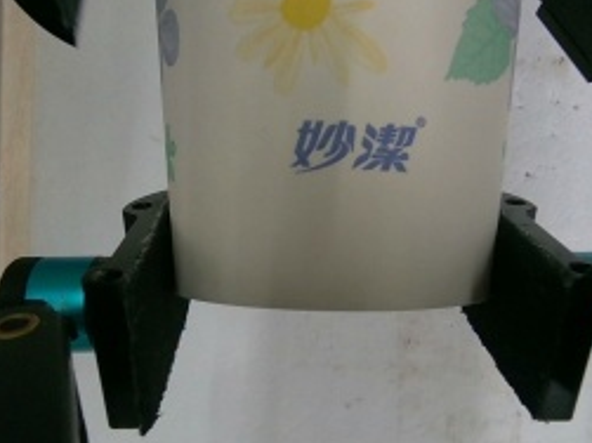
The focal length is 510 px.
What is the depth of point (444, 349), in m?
0.206
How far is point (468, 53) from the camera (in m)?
0.061
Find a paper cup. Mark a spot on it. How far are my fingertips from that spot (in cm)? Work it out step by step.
Where the fingertips would meet: at (323, 283), depth ≈ 11.2 cm
Paper cup: at (336, 71), depth ≈ 5.8 cm
Ahead = object depth − fingertip depth = 5.8 − 11.2 = -5.4 cm
Right of the fingertips ≈ -0.3 cm
Down from the fingertips ≈ -2.7 cm
Straight-line distance = √(ahead² + right² + down²) = √((-5.4)² + (-0.3)² + (-2.7)²) = 6.0 cm
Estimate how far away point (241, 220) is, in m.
0.064
